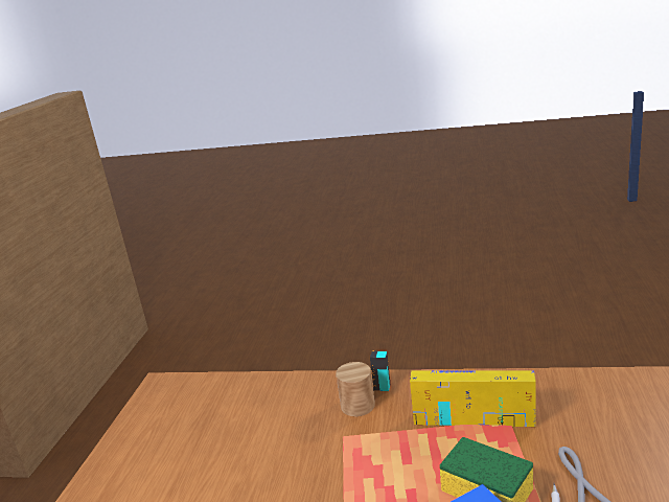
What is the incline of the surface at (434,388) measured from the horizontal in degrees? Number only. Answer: 90
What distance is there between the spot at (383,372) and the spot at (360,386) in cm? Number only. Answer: 6.1
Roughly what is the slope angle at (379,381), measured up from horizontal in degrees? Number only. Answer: 90
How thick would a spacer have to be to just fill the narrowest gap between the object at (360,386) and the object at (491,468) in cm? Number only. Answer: 15.7
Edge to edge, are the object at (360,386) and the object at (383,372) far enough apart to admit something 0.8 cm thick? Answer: Yep
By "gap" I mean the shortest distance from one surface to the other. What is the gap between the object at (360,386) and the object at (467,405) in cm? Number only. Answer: 5.8
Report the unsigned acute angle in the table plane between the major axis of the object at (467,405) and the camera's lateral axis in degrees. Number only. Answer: 11
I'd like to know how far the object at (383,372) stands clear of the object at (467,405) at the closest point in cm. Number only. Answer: 6.3
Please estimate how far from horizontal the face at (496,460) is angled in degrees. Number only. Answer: 0
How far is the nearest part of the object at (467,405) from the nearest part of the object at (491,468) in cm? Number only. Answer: 6.8
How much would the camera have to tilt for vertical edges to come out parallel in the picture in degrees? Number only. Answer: 23
